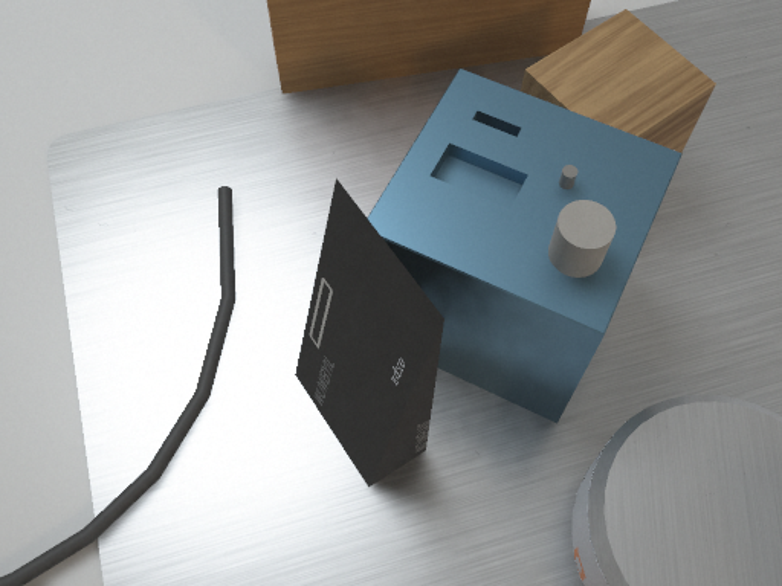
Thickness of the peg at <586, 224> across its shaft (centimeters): 1.6
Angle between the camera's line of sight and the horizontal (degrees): 62
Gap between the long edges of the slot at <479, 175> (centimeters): 1.5
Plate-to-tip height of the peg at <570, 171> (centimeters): 0.6
